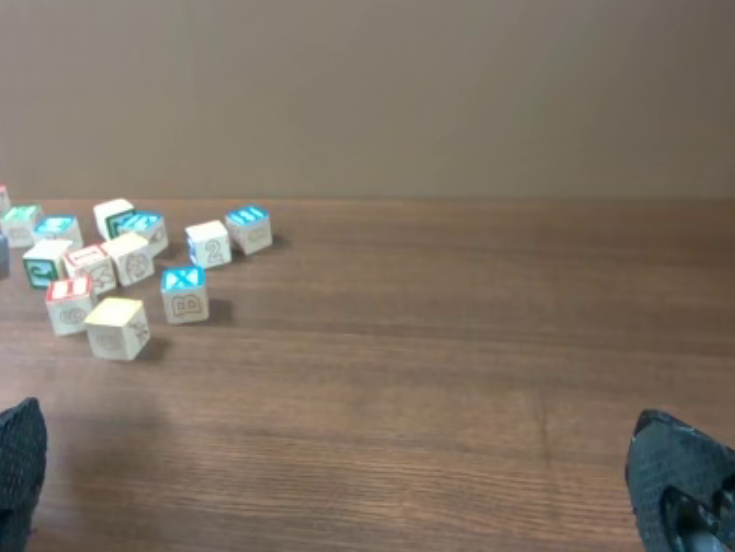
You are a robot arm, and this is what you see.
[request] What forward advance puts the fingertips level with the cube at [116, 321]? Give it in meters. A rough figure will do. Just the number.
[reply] 0.26
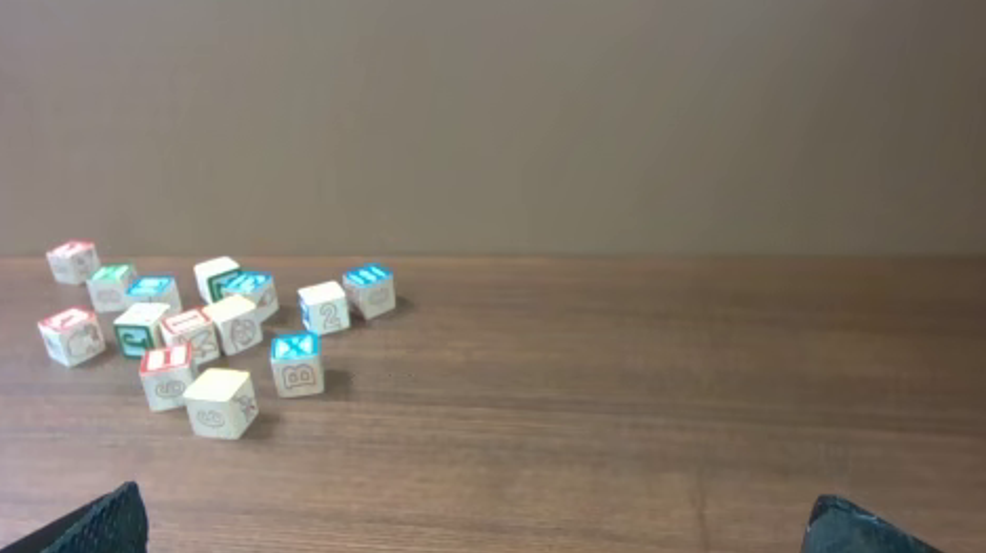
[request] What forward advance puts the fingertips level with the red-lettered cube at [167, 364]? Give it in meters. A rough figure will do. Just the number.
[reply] 0.30
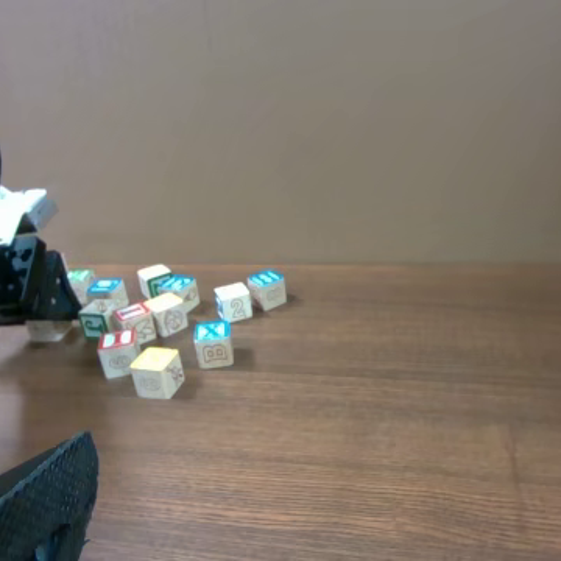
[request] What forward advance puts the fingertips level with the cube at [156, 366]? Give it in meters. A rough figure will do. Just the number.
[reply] 0.26
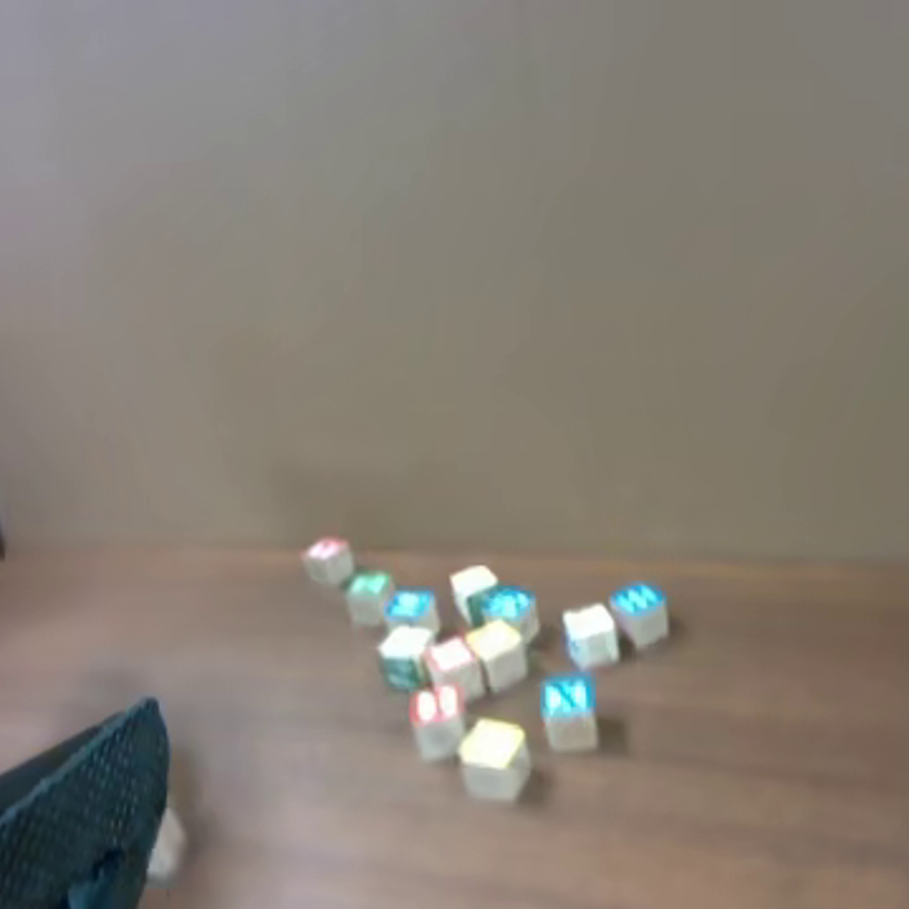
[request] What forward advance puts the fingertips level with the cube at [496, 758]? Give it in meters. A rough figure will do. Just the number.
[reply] 0.27
